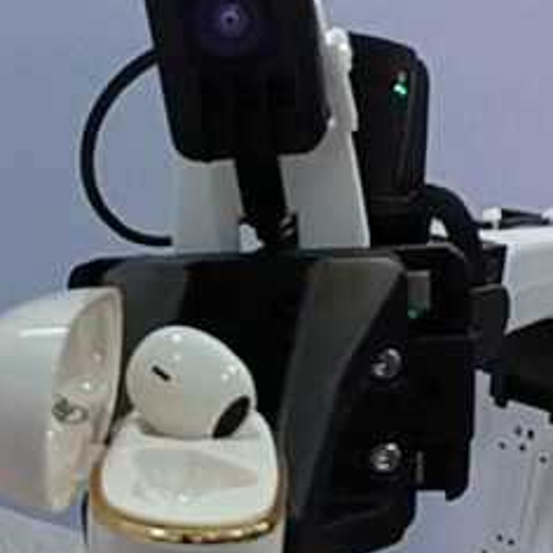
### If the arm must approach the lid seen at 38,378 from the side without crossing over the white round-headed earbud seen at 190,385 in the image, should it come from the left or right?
left

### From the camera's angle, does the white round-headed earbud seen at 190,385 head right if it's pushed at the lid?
no

